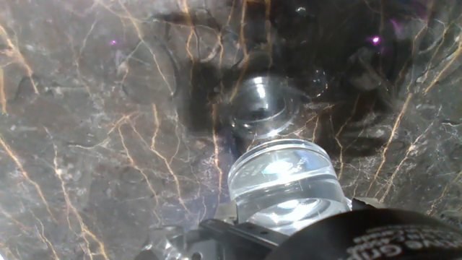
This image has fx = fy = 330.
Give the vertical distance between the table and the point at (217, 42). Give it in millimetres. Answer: It's 0 mm up.
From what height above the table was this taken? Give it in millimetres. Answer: It's 183 mm up.
